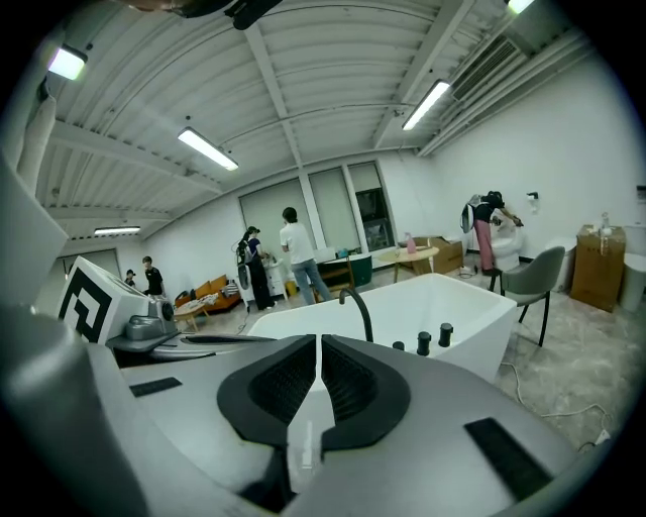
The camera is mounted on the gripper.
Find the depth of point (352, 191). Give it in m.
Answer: Approximately 3.14 metres.
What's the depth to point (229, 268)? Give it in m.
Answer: 3.33 metres, roughly.
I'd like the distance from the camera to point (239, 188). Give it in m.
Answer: Around 3.13 metres.
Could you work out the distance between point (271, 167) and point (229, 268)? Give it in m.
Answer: I'd say 2.48 metres.
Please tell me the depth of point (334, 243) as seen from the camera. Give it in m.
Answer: About 3.38 metres from the camera.
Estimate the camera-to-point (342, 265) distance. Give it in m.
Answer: Around 2.59 metres.
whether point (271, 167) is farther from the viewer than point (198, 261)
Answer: no
